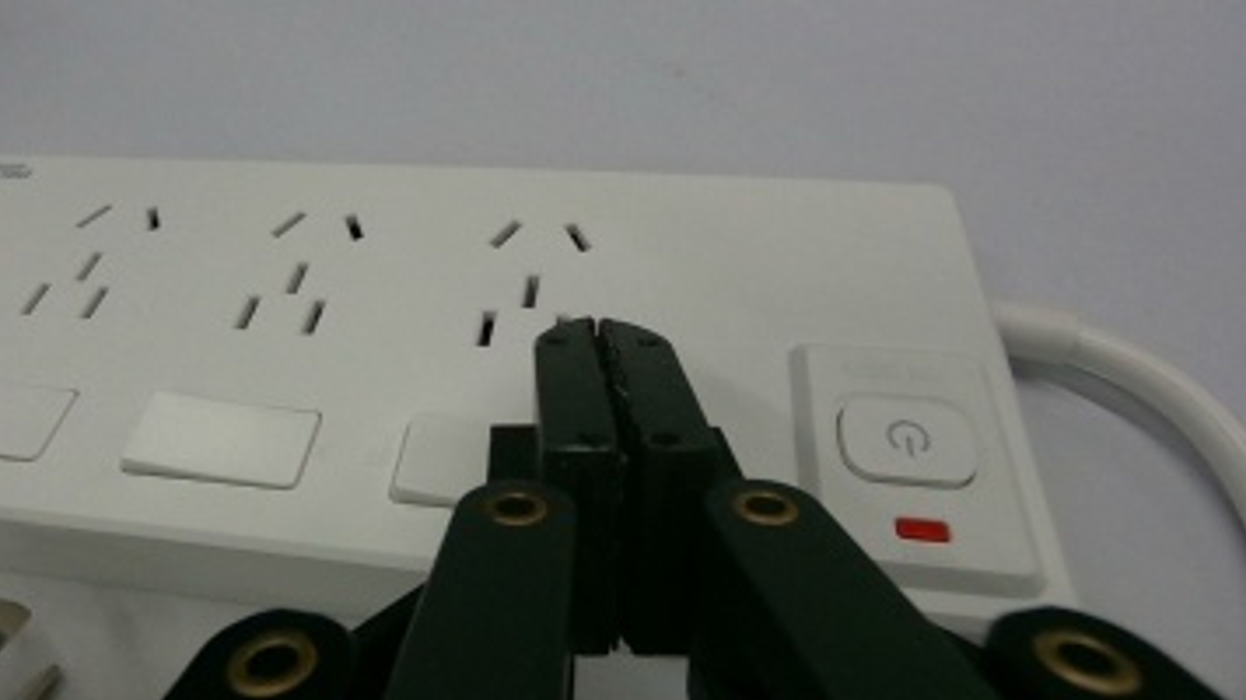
### Depth reading at the red indicator @ (915, 530) in centimeters? Answer in JSON.
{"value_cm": 9.8}

### How long is the power button @ (904, 432) physically in centimeters? Answer in JSON.
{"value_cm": 1.8}

### Not the pixel distance, the real one: how far is the red indicator @ (915, 530) from the power button @ (904, 432) in centimeters? Answer in JSON.
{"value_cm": 1.5}

